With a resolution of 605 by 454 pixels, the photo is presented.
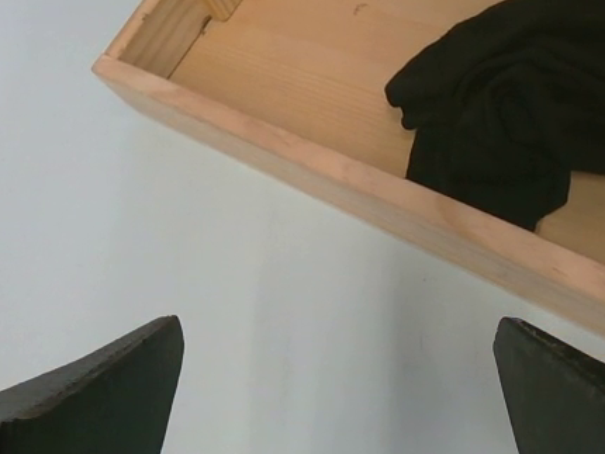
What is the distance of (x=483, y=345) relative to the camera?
27.9 centimetres

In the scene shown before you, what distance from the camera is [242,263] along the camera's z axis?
359mm

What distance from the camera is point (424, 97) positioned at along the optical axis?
31.6 cm

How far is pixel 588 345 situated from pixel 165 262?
26.9 centimetres

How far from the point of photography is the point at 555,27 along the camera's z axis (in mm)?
266

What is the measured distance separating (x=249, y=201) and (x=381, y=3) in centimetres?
16.9

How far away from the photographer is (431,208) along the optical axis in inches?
10.45

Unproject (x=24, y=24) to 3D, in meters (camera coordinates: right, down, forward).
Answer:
(-0.275, -0.200, 0.578)

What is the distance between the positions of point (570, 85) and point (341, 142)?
0.482 feet

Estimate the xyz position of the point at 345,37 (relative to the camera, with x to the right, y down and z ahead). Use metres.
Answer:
(0.031, -0.133, 0.396)

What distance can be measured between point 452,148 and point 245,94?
178mm

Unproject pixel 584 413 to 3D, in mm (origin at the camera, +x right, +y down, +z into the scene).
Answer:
(50, 33, 92)

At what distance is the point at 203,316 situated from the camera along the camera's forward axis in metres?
0.354

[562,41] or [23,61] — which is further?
[23,61]

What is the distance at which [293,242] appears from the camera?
350mm

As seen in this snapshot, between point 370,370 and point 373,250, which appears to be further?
point 373,250

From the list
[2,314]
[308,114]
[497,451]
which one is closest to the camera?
[497,451]

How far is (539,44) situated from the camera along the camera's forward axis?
0.866ft

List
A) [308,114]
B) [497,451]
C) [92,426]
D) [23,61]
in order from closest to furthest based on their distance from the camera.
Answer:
[92,426] → [497,451] → [308,114] → [23,61]

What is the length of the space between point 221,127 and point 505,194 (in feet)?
0.563

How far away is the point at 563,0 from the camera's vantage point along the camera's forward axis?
0.272m

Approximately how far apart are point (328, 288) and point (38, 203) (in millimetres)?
270

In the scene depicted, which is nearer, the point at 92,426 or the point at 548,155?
the point at 92,426
